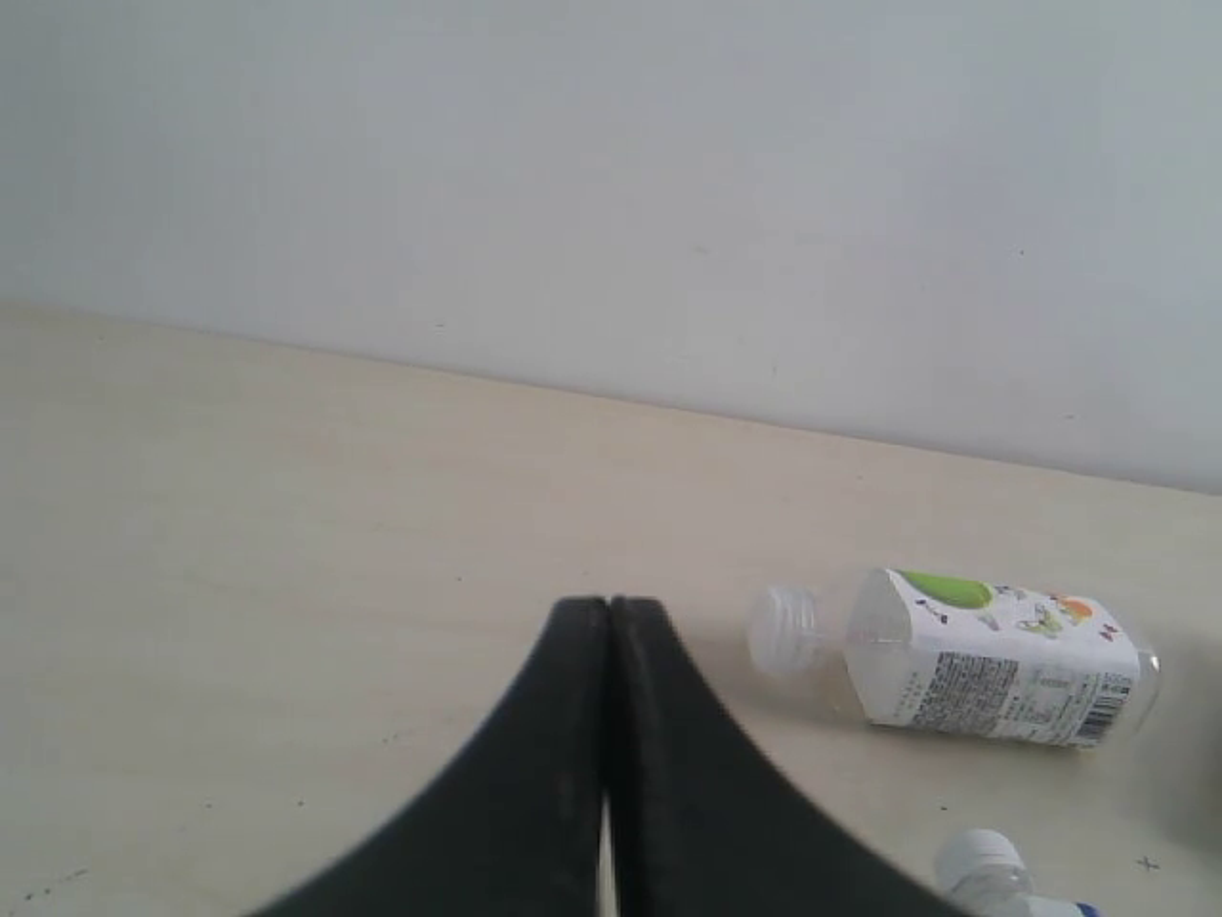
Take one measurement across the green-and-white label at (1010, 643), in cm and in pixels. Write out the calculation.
Real span ≈ 6.9 cm
Opposite edges: (997, 735), (1019, 588)
Span in pixels = √((1019 - 997)² + (735 - 588)²) = 149 px
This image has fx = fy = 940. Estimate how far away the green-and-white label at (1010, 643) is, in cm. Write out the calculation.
Depth = focal length × real span / span in pixels = 940 × 6.9 / 149 = 43.5 cm
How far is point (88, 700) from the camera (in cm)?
36.3
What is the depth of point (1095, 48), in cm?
61.6
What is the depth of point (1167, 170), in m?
0.661
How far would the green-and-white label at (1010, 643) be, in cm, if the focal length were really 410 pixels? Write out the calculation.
Depth = focal length × real span / span in pixels = 410 × 6.9 / 149 = 19.0 cm
